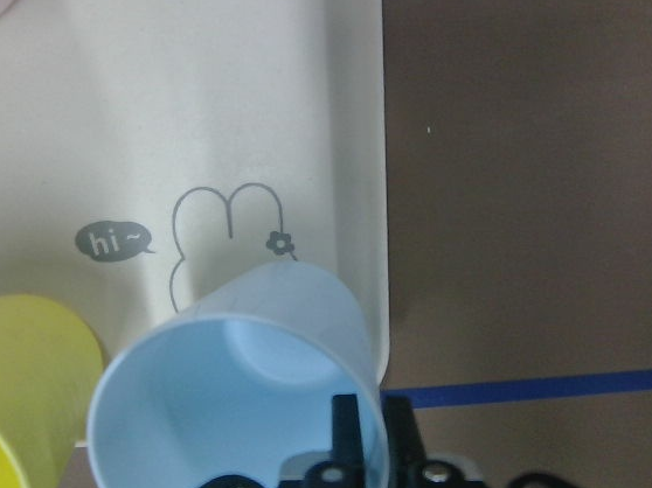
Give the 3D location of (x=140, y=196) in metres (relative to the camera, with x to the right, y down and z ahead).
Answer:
(-0.069, -0.018, 0.204)

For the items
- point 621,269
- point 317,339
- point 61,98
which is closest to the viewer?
point 317,339

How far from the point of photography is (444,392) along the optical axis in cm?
23.2

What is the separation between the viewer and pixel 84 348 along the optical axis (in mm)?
200

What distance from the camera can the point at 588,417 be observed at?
0.783ft

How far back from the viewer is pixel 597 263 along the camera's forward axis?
22.1 centimetres

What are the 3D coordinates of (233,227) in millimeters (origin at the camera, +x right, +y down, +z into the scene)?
(-36, -7, 209)

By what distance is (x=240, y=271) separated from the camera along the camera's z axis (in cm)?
21.3

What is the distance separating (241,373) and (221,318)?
0.218ft

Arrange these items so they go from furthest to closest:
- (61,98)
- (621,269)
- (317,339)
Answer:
(621,269)
(61,98)
(317,339)

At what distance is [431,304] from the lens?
222 mm

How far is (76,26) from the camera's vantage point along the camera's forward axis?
0.617 feet

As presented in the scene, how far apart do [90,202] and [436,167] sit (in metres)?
0.132

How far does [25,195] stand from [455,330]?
6.91 inches

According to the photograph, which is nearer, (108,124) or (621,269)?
(108,124)

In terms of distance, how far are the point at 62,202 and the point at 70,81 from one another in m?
0.044

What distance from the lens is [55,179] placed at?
0.661 ft

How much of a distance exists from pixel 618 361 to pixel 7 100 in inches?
10.36

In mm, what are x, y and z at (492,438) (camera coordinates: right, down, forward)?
(73, 86, 239)

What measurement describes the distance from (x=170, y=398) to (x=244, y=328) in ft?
0.135

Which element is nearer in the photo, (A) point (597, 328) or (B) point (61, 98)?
(B) point (61, 98)

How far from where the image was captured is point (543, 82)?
201 mm

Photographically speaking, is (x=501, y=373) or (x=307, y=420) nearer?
(x=307, y=420)
